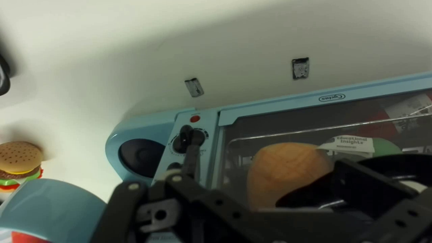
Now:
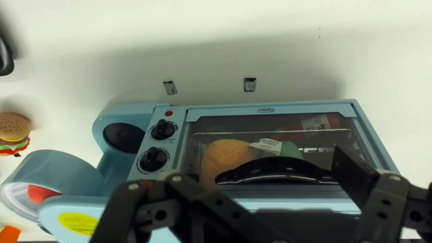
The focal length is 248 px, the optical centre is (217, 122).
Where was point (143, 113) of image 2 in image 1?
[164, 123]
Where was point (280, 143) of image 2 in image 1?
[369, 139]
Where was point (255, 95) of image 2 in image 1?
[310, 81]
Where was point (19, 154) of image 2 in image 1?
hidden
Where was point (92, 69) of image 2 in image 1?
[99, 76]
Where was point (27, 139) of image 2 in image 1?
[39, 170]
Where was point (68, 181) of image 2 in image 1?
[63, 220]
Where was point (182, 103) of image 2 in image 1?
[211, 105]
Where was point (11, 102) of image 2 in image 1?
[19, 129]
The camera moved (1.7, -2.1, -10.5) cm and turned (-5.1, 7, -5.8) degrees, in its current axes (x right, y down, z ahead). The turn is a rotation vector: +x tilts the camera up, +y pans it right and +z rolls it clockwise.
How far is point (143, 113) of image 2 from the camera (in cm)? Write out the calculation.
Same point in image 1: (164, 123)
Lens distortion: small
With the camera's turn undone = (164, 123) rotated by (5.1, -7, 5.8) degrees = (132, 93)
Parallax in y = 93 - 113 = -20 px
Pixels from centre = 93 - 122 = -29 px
Depth = (focal length × move down - pixels from centre × move ahead) / parallax = (248 × (-2.1) - (-29) × (-10.5)) / (-20) = (-520.8 - 304.5) / (-20) = -825.3 / (-20) = 41.3 cm
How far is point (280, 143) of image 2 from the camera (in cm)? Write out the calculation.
Same point in image 1: (369, 139)
Lens distortion: small
With the camera's turn undone = (369, 139) rotated by (5.1, -7, 5.8) degrees = (328, 129)
Parallax in x = 328 - 280 = 48 px
Pixels from centre = 328 - 217 = 111 px
Depth = (focal length × move right - pixels from centre × move ahead) / parallax = (248 × 1.7 - 111 × (-10.5)) / 48 = (421.6 - (-1165.5)) / 48 = 1587.1 / 48 = 33.1 cm
